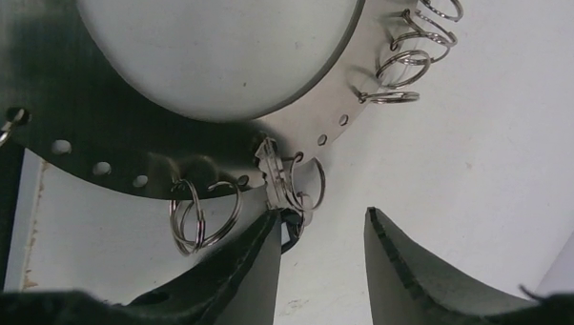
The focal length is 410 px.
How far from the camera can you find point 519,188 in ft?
1.115

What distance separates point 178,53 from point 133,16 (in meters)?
0.015

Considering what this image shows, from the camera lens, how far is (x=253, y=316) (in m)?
0.094

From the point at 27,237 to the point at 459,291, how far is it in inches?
4.25

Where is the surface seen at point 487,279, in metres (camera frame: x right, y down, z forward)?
(0.218, 0.127, 0.424)

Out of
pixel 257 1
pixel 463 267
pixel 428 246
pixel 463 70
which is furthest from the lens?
pixel 463 267

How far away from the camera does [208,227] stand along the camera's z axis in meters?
0.150

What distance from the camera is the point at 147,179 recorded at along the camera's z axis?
0.125 m

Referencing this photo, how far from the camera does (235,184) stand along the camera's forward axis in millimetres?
145

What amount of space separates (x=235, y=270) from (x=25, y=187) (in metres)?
0.059

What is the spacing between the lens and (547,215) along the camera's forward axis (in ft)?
1.469

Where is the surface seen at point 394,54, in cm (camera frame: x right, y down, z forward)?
(4.4, -4.3, 16.3)

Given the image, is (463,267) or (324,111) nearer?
(324,111)

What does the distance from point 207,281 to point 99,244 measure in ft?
0.190

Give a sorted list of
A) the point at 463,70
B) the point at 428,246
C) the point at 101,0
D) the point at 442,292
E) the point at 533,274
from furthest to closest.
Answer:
1. the point at 533,274
2. the point at 428,246
3. the point at 463,70
4. the point at 101,0
5. the point at 442,292

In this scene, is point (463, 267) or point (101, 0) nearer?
point (101, 0)

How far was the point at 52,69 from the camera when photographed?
9.8cm

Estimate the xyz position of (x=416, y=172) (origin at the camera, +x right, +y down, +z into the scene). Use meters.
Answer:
(0.071, 0.005, 0.221)

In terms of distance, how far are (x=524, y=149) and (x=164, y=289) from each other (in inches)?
12.10

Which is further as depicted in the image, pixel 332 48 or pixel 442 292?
pixel 332 48

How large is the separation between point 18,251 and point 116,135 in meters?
0.040

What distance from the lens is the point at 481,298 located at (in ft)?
0.225

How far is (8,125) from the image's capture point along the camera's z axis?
98mm
